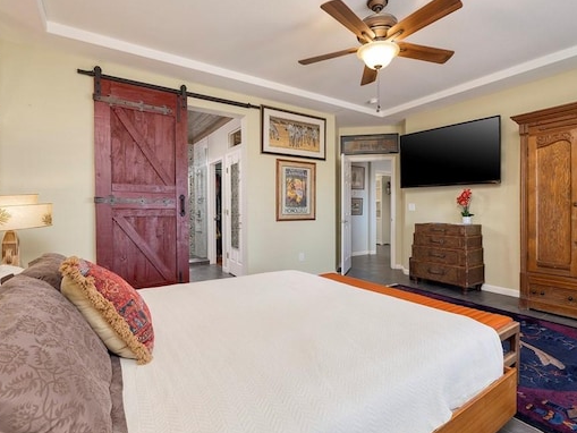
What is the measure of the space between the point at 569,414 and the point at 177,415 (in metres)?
2.04

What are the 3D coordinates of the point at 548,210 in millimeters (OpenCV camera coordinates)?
(2719, -67, 3033)

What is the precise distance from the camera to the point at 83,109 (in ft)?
10.4

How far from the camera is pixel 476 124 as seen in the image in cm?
388

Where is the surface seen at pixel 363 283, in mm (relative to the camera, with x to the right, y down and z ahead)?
(576, 511, 2299)

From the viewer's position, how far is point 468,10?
2.37m

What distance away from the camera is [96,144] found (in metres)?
3.21

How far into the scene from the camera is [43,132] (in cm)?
301

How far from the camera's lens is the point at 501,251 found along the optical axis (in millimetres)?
3844

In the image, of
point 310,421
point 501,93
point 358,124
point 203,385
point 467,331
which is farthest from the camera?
point 358,124

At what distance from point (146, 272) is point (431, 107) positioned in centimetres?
440

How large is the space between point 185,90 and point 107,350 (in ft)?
10.5

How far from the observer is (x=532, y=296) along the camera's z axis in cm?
316

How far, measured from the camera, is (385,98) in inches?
171

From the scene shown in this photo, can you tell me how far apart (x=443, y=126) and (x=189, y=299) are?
423cm

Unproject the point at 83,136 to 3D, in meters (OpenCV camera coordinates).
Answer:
(-1.99, -0.78, 3.17)

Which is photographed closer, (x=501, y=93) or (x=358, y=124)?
(x=501, y=93)

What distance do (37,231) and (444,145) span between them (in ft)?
15.8

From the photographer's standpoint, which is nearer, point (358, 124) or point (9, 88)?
point (9, 88)

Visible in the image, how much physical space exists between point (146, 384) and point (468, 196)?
4291mm

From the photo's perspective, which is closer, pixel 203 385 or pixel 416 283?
pixel 203 385

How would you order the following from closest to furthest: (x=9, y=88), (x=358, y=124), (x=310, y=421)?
1. (x=310, y=421)
2. (x=9, y=88)
3. (x=358, y=124)

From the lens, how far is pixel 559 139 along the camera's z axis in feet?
9.66
